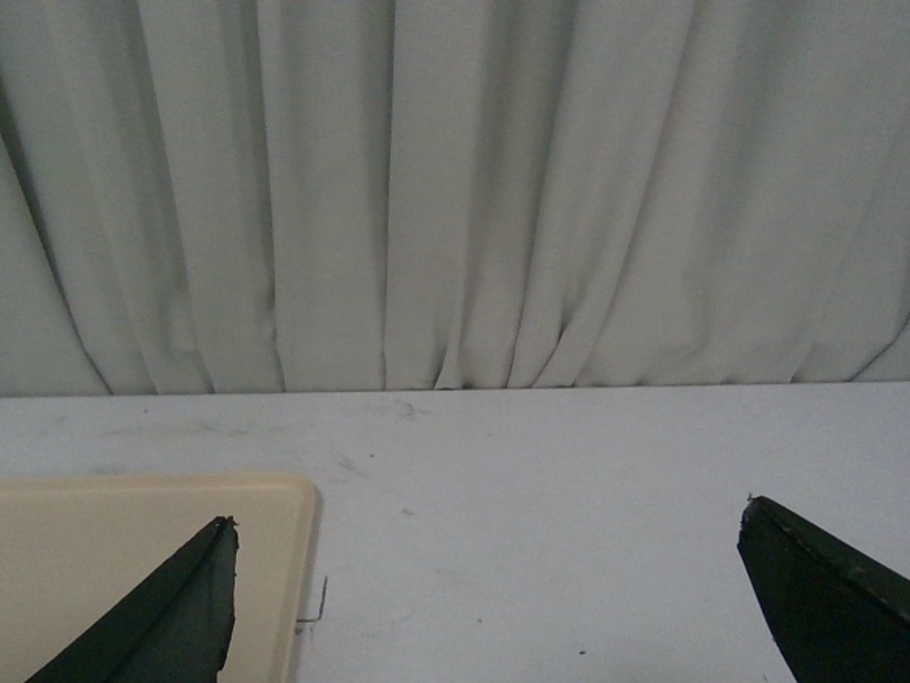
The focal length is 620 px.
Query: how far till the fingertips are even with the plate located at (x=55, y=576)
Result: 224 millimetres or so.
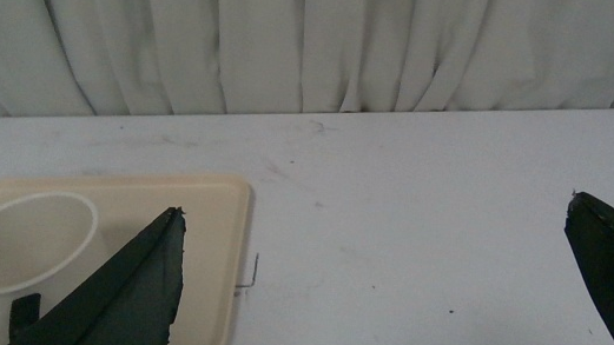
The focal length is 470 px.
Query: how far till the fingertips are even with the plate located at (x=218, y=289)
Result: 184 millimetres or so.
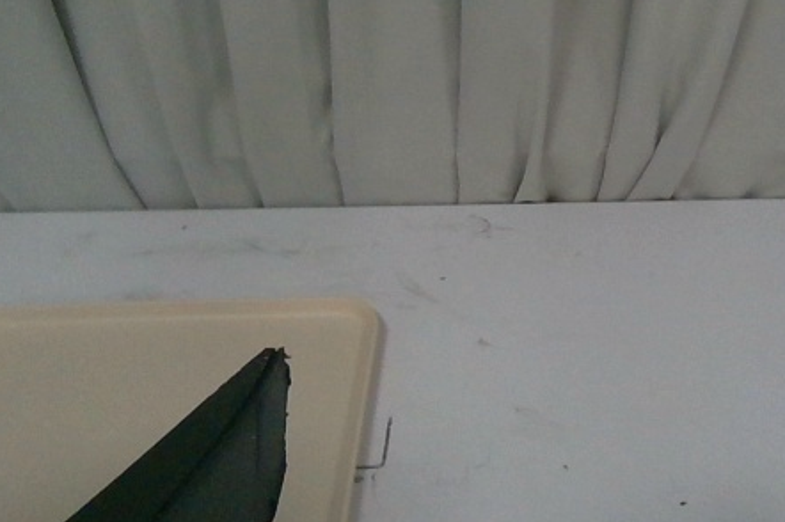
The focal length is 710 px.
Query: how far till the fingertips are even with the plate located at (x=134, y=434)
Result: 210 millimetres or so.
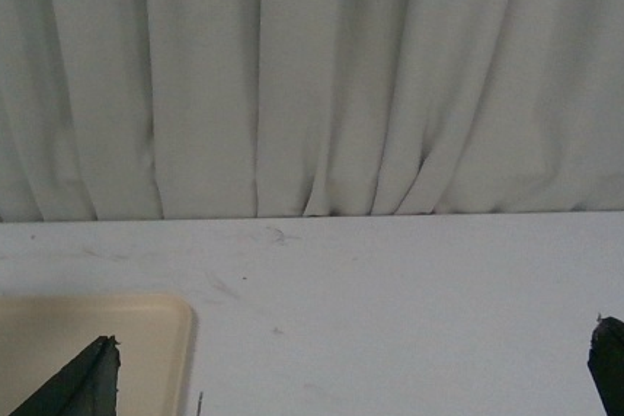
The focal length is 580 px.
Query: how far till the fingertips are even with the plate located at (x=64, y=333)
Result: 286 millimetres or so.
